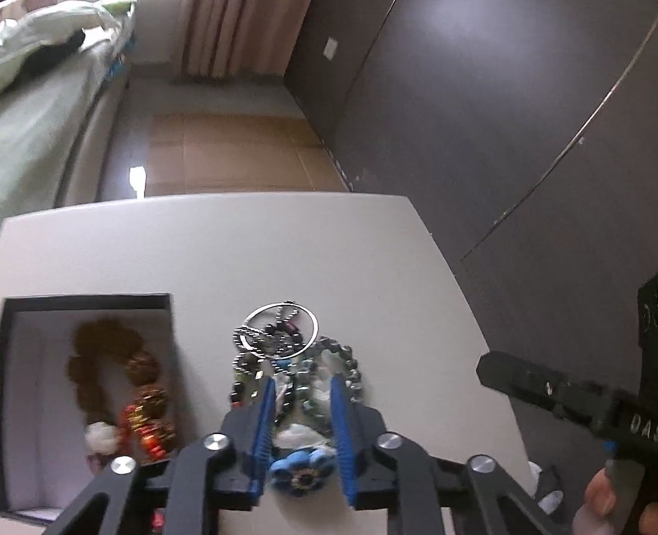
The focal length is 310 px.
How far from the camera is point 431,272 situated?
0.308 metres

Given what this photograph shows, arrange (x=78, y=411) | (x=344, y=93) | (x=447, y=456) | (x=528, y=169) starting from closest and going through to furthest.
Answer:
(x=78, y=411), (x=447, y=456), (x=528, y=169), (x=344, y=93)

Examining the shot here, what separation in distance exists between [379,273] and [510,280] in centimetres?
46.0

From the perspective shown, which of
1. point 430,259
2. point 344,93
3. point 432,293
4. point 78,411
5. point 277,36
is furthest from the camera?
point 277,36

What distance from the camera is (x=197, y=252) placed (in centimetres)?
22.6

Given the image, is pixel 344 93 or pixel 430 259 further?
pixel 344 93

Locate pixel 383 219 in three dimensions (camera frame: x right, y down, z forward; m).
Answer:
(0.058, -0.052, 0.329)

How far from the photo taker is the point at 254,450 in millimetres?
70

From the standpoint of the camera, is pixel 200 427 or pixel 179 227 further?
pixel 179 227

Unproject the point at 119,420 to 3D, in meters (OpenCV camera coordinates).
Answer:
(-0.113, 0.080, 0.126)

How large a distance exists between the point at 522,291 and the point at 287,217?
0.533m

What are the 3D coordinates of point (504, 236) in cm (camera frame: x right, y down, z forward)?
(37.7, -7.6, 59.4)

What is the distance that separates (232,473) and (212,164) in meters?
1.043

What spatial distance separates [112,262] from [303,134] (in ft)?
3.942

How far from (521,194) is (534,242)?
3.92 inches

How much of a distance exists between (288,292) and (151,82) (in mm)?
1590

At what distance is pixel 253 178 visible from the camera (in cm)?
97.4

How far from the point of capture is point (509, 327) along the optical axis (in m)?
0.592

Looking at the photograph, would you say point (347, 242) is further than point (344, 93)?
No

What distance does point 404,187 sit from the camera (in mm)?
861

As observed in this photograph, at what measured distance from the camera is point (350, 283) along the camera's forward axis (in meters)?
0.262

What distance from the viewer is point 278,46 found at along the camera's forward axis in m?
1.283

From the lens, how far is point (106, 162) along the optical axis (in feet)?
2.654
